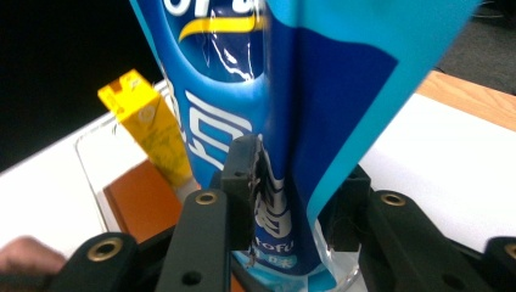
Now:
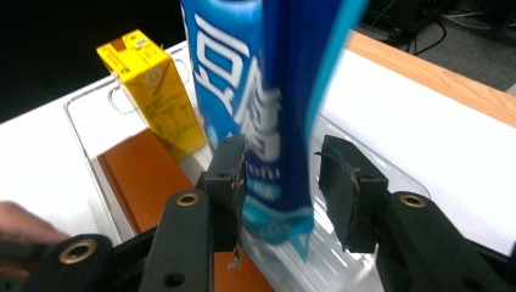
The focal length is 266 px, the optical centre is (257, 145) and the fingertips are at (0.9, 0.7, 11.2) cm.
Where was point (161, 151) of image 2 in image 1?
[159, 180]
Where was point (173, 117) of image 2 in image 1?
[169, 146]
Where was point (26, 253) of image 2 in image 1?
[39, 283]
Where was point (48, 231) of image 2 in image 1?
[58, 262]
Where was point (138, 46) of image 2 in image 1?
[132, 87]
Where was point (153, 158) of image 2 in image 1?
[152, 187]
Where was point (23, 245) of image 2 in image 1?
[38, 276]
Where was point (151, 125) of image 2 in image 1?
[150, 156]
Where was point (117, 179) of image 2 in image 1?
[119, 209]
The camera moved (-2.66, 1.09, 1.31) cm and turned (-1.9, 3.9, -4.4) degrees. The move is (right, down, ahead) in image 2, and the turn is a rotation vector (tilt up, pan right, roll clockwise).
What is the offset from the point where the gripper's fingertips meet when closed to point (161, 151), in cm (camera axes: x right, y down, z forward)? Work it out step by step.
In image 1: (159, 180)
Lens distortion: small
With the camera's turn undone = (159, 180) rotated by (1.9, -3.9, 4.4) degrees = (136, 163)
Disparity in x = 136 − 161 = -25 px
Pixels from centre = 136 − 257 = -121 px
Depth = (focal length × move right − pixels from centre × move ahead) ÷ disparity = (266 × (-2.66) − (-121) × 1.31) ÷ (-25) = (-707.56 − (-158.51)) ÷ (-25) = -549.05 ÷ (-25) = 22.0 cm
Right of the camera = (x − centre x) × depth ÷ focal length = (161 − 257) × 22.0 ÷ 266 = -7.9 cm
Down from the camera = (y − centre y) × depth ÷ focal length = (151 − 145) × 22.0 ÷ 266 = 0.5 cm
Offset = (right, down, depth) − fingertips = (-7.9, 0.5, 22.0) − (0.9, 0.7, 11.2) = (-8.8, -0.2, 10.8) cm
Between the fingers? no
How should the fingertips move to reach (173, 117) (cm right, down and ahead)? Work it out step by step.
In image 1: (169, 146)
Lens distortion: small
With the camera's turn undone = (169, 146) rotated by (1.9, -3.9, 4.4) degrees = (149, 129)
Disparity in x = 149 − 173 = -24 px
Pixels from centre = 149 − 257 = -108 px
Depth = (focal length × move right − pixels from centre × move ahead) ÷ disparity = (266 × (-2.66) − (-108) × 1.31) ÷ (-24) = (-707.56 − (-141.48)) ÷ (-24) = -566.08 ÷ (-24) = 23.6 cm
Right of the camera = (x − centre x) × depth ÷ focal length = (173 − 257) × 23.6 ÷ 266 = -7.5 cm
Down from the camera = (y − centre y) × depth ÷ focal length = (117 − 145) × 23.6 ÷ 266 = -2.5 cm
Offset = (right, down, depth) − fingertips = (-7.5, -2.5, 23.6) − (0.9, 0.7, 11.2) = (-8.4, -3.2, 12.4) cm
Between the fingers? no
